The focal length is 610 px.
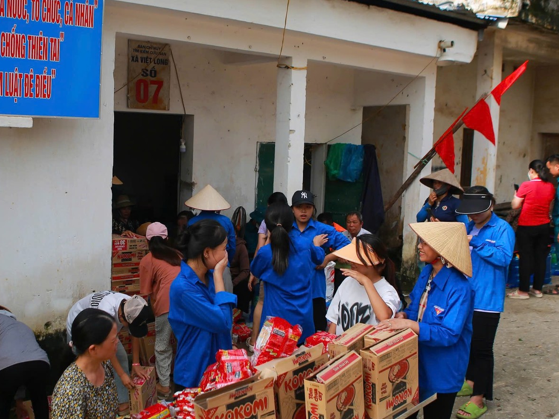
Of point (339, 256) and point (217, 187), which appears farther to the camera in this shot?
point (217, 187)

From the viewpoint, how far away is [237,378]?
2.98 metres

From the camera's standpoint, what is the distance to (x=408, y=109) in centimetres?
898

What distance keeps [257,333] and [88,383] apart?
2.61 meters

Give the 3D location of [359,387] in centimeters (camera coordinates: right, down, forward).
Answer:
(39, 89, 315)

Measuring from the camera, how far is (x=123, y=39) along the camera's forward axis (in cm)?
681

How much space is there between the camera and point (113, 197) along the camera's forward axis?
841 centimetres

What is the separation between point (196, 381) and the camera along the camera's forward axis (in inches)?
148

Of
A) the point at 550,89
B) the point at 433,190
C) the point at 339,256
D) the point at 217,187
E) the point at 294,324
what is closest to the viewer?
the point at 339,256

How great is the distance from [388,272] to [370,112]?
231 inches

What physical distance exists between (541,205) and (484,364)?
12.3 ft

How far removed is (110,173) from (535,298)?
20.9 feet

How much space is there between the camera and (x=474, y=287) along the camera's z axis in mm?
4955

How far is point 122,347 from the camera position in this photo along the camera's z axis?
486 centimetres

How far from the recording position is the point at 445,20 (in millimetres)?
8333

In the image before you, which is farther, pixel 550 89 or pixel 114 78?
pixel 550 89

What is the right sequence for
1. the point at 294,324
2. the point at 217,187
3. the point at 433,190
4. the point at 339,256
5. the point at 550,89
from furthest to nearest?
1. the point at 550,89
2. the point at 217,187
3. the point at 433,190
4. the point at 294,324
5. the point at 339,256

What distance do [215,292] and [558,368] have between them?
4326mm

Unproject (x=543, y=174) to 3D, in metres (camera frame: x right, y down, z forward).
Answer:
(3.43, -0.47, 8.43)

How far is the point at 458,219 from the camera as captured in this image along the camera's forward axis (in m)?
6.00

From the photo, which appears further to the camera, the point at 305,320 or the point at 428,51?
the point at 428,51

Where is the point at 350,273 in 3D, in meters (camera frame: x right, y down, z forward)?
(0.43, 0.40, 3.87)

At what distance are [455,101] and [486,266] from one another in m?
6.51
